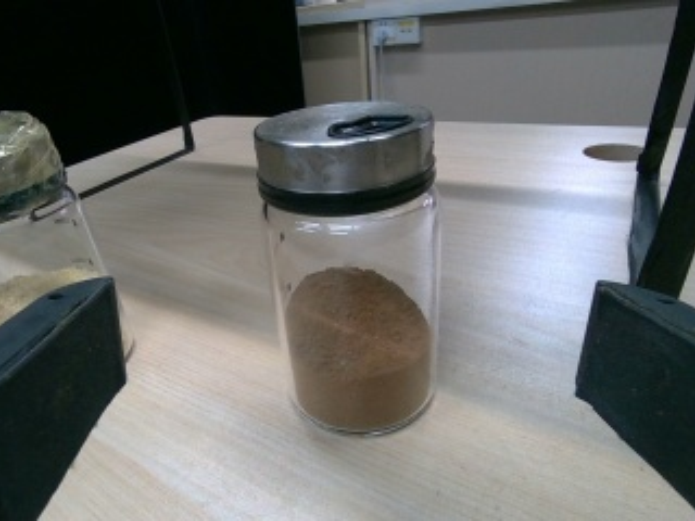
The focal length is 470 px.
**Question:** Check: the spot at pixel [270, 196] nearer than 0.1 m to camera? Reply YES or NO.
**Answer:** NO.

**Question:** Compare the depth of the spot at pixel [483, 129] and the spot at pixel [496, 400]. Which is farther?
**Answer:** The spot at pixel [483, 129].

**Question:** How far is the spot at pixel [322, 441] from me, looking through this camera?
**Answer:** About 0.173 m.

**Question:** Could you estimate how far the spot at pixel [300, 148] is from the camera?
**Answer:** About 0.126 m.

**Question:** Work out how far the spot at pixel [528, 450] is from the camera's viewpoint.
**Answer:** About 0.166 m.

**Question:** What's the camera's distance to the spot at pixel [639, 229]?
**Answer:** About 0.287 m.

